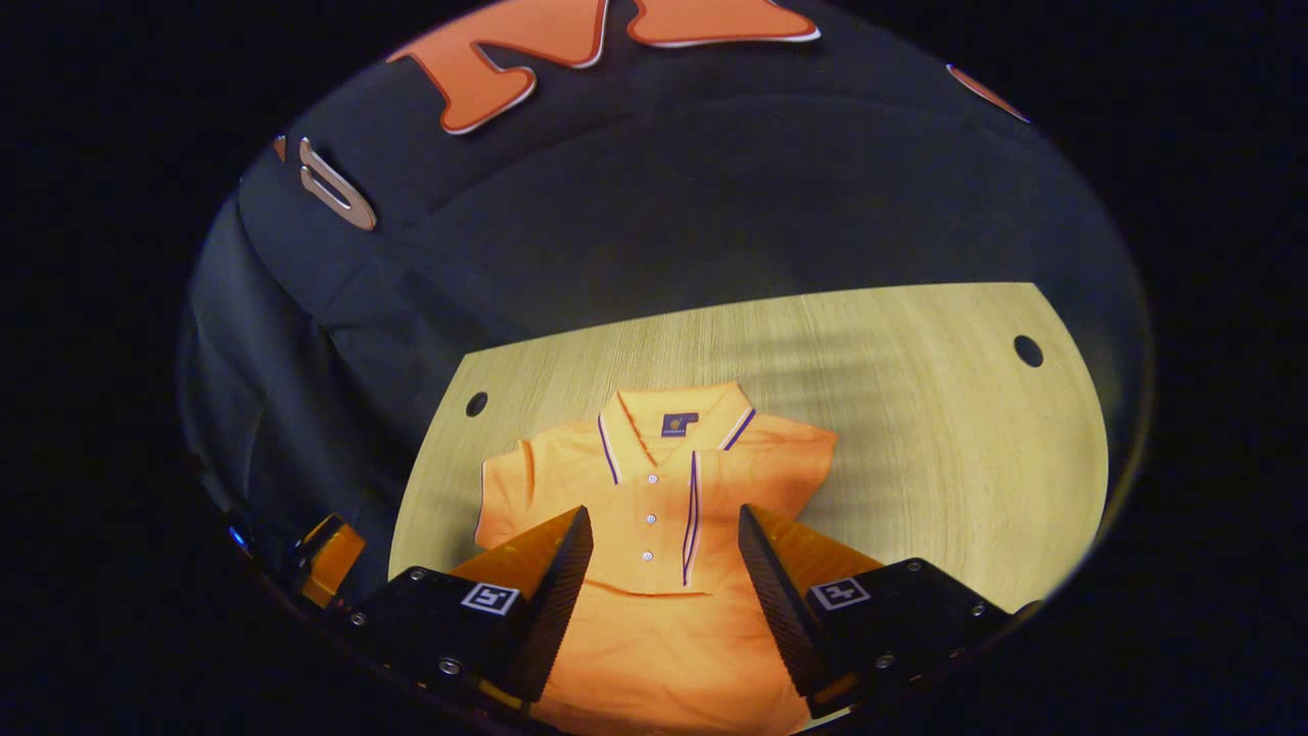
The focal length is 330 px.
Q1. From the camera, how far is the striped collar?
A1. Its depth is about 371 mm.

Q2. What depth does the camera see the orange polo shirt at?
A2. It's about 218 mm away.

Q3. Report the depth value at the sleeve at pixel column 506, row 468.
A3. About 380 mm from the camera.

Q4. how long is the striped collar actually, not in the image
A4. Approximately 165 mm.

